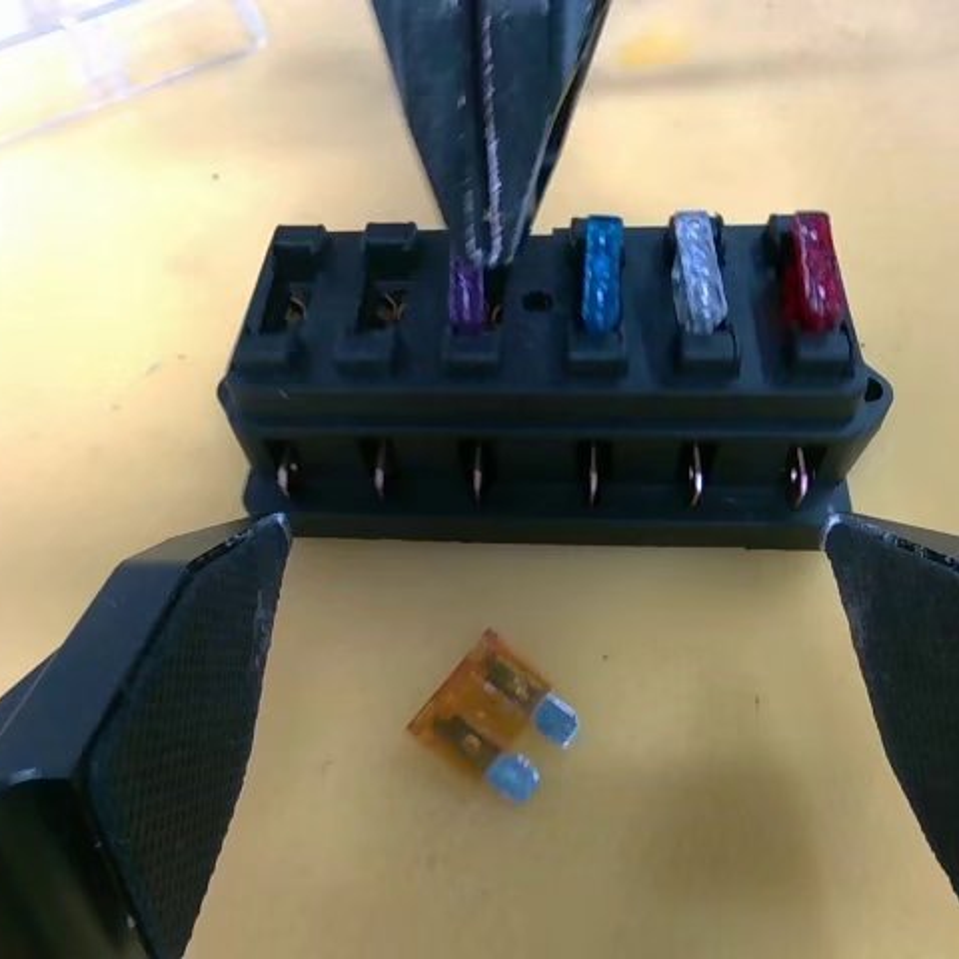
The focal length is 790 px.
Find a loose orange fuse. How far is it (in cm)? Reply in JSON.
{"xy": [496, 726], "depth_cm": 11.2}
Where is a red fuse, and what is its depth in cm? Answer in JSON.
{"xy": [812, 270], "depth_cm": 10.7}
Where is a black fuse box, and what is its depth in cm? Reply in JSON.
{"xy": [552, 382], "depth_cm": 10.8}
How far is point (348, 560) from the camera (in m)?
0.130
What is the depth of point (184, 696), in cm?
7.1
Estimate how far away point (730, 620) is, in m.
0.118
